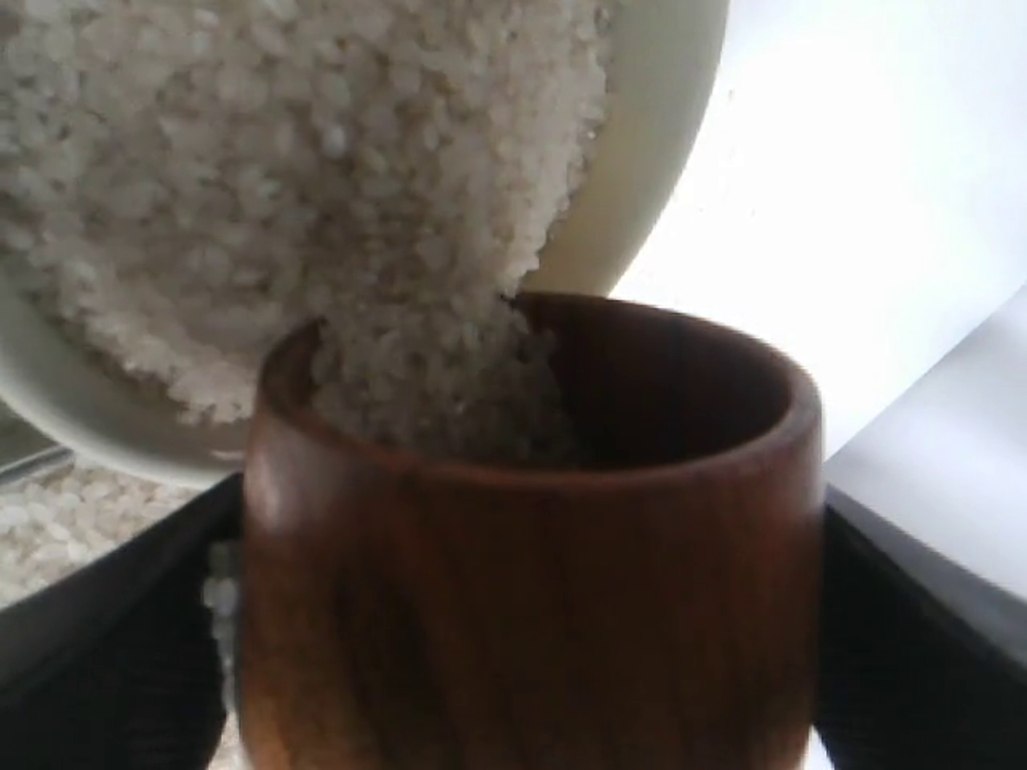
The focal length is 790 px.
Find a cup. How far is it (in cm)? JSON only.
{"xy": [531, 531], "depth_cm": 6.8}
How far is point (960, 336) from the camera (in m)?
0.631
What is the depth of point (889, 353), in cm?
53.8
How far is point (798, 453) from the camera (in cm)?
8.5
